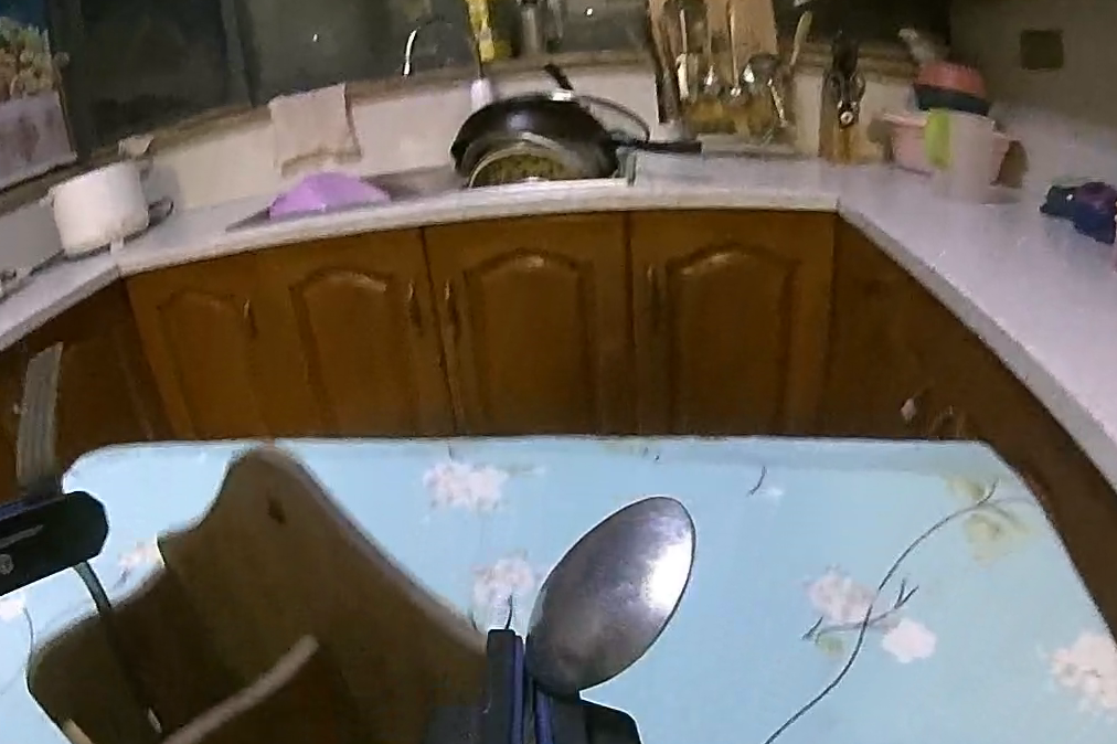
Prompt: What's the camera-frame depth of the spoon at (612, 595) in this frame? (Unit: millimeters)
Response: 104 millimeters.

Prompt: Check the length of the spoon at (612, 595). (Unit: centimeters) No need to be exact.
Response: 4 centimeters.

